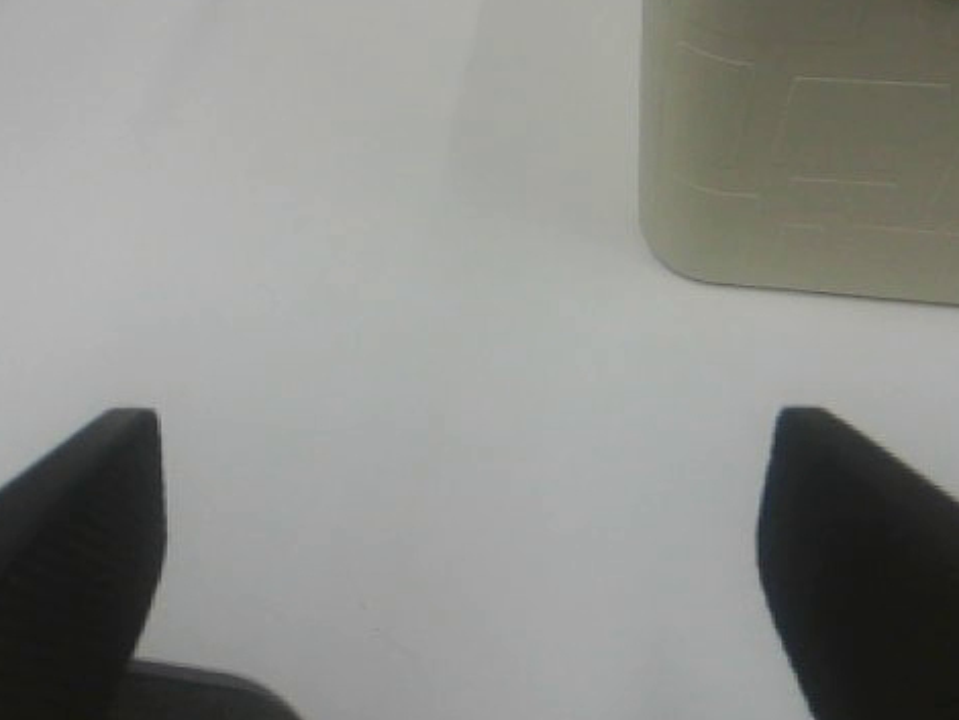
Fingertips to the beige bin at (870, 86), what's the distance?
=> 25.0 cm.
